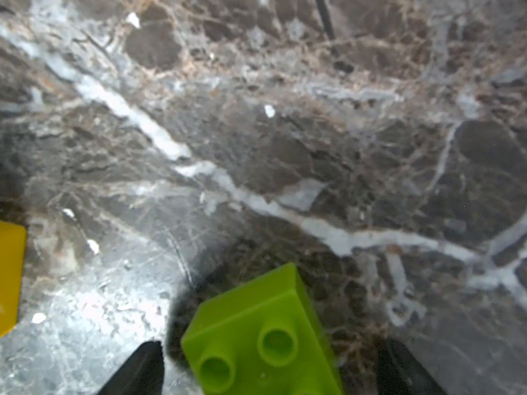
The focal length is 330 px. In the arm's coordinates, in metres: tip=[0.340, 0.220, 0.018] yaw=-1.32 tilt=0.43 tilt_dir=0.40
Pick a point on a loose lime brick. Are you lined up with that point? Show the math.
Loose lime brick: at (262, 365)
Going straight down, the gripper lands at: (266, 355)
Gap right in the image ≈ 0.001 m
Gap up in the image ≈ 0.007 m (measured parallel to the ground, though from here the point appears below the landing spot)
Image right, in the arm's axes = (cos(yaw), sin(yaw)) = (cos(-1.32), sin(-1.32)) = (0.248, -0.969)
Image up, in the arm's axes = (-sin(yaw), cos(yaw)) = (0.969, 0.248)
Move = gap right × image right + gap up × image up = 0.001 × (0.248, -0.969) + 0.007 × (0.969, 0.248) = (0.007, 0.001) m
New position = tip + move = (0.340, 0.220) + (0.007, 0.001) = (0.347, 0.221) m
Length of the move = √(0.007² + 0.001²) = 0.007 m
Lined up (within 0.02 m)? 0.007 < 0.02, so yes
